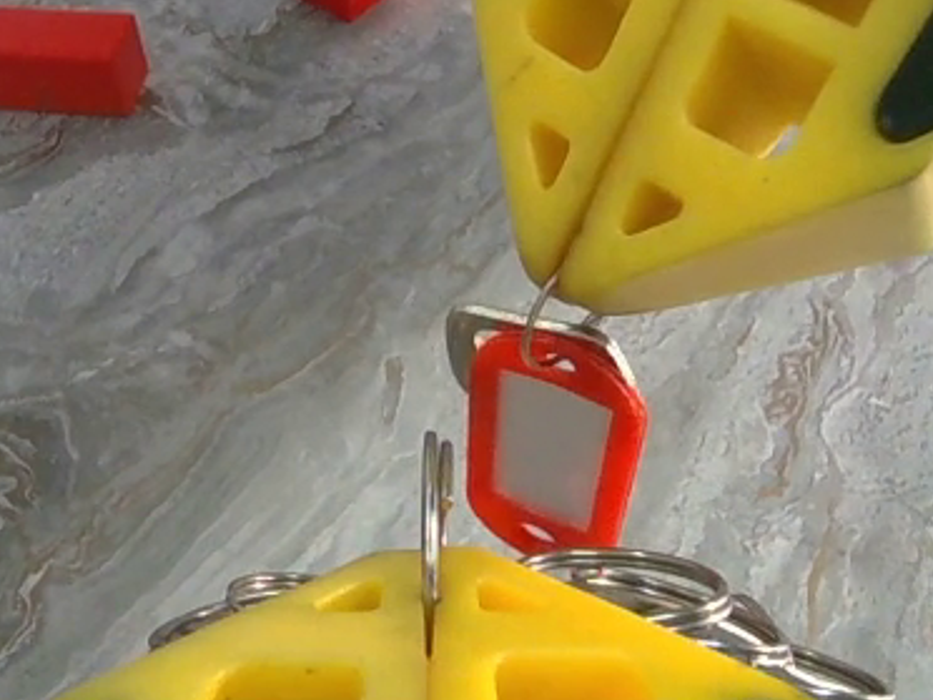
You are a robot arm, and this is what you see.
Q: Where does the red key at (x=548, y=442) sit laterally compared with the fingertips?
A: right by 1.5 centimetres
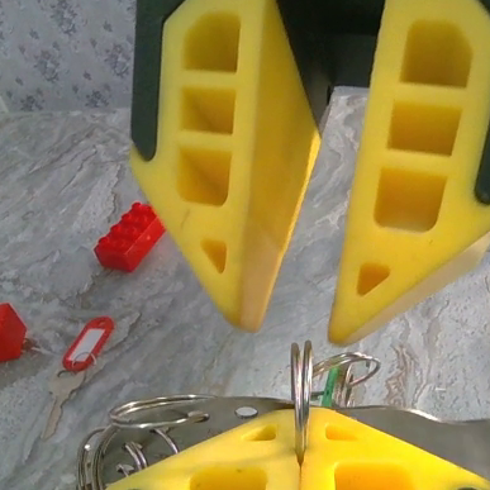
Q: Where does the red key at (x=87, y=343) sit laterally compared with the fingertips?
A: left by 14.6 centimetres
